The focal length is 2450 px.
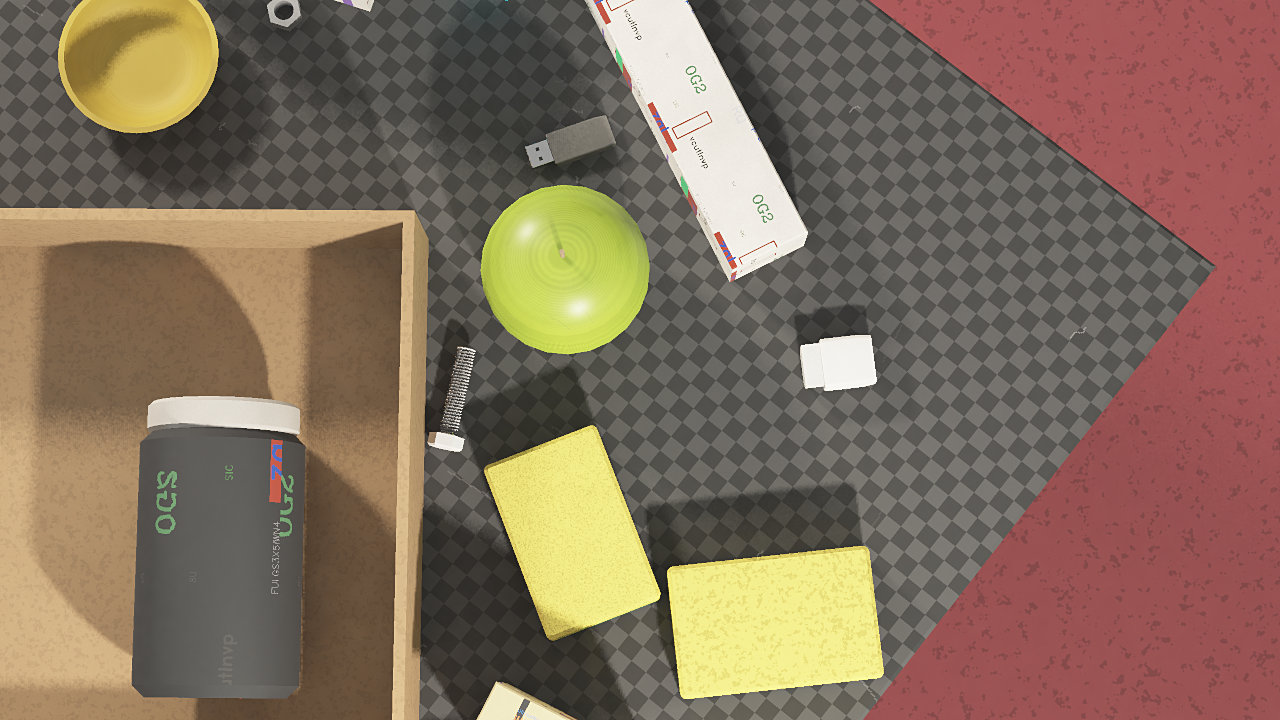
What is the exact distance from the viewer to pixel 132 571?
4.065 ft

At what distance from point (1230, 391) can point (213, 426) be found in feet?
3.536

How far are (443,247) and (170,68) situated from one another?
0.171 metres

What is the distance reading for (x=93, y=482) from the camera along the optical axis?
1.245m

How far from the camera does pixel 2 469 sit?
1.247 meters

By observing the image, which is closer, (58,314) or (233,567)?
(233,567)

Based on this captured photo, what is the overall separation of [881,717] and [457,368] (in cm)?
82.9

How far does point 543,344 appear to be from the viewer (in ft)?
3.962

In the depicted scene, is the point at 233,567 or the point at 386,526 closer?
the point at 233,567

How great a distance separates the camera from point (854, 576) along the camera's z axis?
3.965 ft

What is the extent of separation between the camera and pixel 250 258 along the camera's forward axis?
4.137 feet

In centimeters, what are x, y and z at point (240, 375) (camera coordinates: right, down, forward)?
(-20.4, 0.8, 125.3)

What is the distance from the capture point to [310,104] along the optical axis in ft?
4.184

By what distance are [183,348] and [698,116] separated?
0.946 ft

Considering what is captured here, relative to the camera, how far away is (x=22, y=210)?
1.192 meters

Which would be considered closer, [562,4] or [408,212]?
[408,212]

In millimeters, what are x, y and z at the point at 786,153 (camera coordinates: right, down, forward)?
(76, -107, 1270)
